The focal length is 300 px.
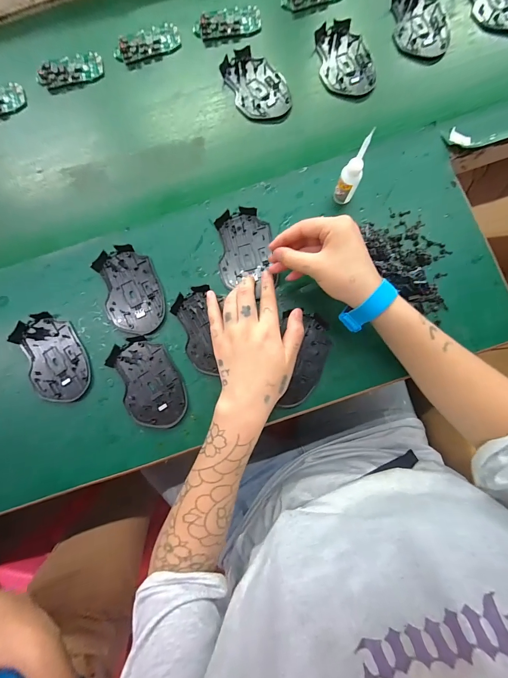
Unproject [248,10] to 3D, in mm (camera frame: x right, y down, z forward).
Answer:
(-8, -483, 447)

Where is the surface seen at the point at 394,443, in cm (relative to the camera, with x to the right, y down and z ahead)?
(21.6, 16.0, 46.8)

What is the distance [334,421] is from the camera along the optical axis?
0.51 meters

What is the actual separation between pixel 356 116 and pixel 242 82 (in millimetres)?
172

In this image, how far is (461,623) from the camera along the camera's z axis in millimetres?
172

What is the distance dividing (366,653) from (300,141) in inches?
20.11

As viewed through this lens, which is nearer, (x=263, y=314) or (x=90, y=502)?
(x=263, y=314)

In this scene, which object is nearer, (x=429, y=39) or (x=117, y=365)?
(x=117, y=365)

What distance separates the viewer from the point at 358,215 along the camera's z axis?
0.40 meters

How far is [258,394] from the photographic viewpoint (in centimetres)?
31.4

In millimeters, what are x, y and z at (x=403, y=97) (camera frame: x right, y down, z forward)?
(203, -327, 413)

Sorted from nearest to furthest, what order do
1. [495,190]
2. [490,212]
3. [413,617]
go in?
[413,617] → [495,190] → [490,212]

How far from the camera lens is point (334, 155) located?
15.83 inches

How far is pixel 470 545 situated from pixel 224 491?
21.2 centimetres

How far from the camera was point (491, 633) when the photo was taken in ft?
0.54

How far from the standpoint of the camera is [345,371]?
39.1 centimetres

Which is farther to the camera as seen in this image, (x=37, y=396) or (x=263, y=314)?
(x=37, y=396)

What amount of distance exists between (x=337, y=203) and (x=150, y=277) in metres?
0.26

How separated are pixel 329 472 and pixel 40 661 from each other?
0.41 m

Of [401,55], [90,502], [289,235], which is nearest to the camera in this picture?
[289,235]

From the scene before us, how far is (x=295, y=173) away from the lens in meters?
0.41

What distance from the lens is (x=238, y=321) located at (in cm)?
32.9

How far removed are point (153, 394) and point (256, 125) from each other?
39.0cm
